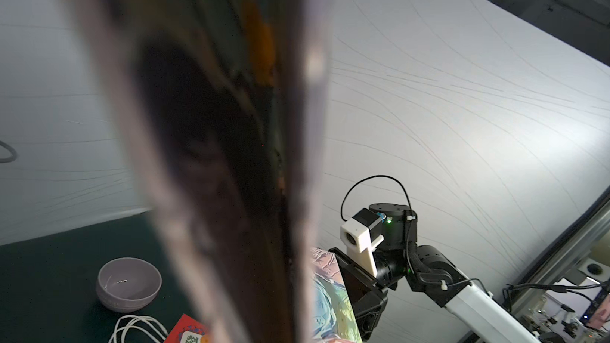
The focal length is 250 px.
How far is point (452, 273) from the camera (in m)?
0.387
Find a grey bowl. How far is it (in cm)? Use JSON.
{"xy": [130, 280], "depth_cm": 54.2}
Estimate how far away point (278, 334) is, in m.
0.093
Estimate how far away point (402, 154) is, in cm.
69.0
